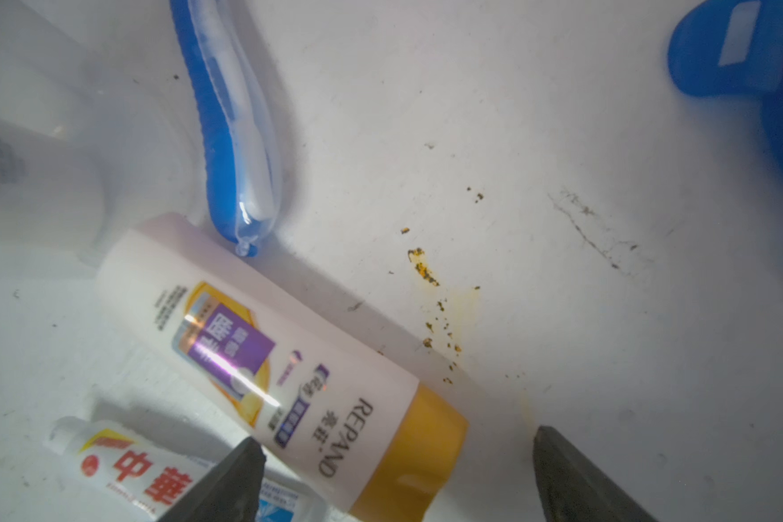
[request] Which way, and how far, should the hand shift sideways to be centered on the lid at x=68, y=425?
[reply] left: 11.5 cm
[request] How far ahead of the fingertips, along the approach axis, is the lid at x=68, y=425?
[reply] 1.1 cm
